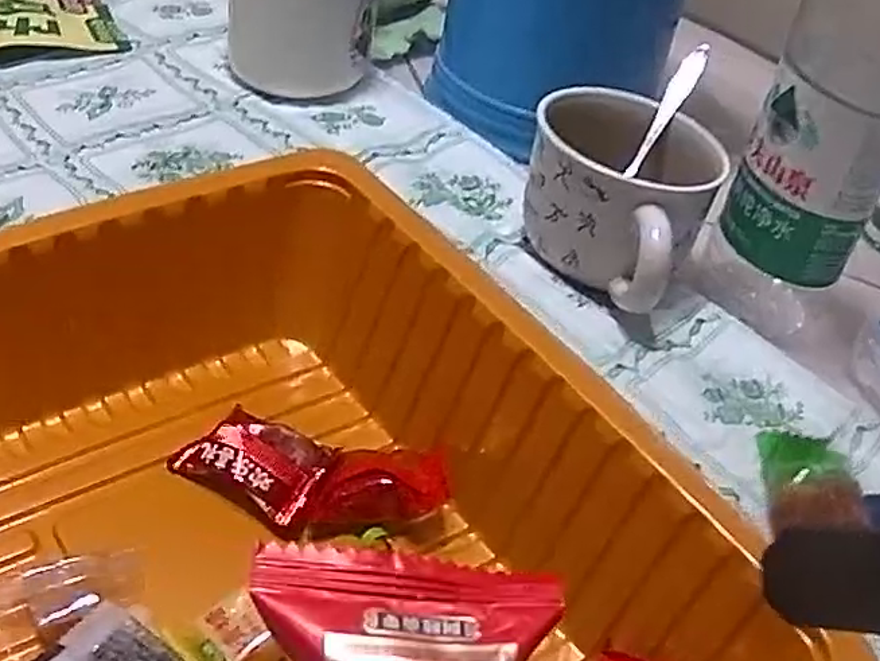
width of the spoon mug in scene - 7.8 cm
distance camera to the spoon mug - 38.2 cm
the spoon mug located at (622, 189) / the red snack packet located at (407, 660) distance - 29.0 cm
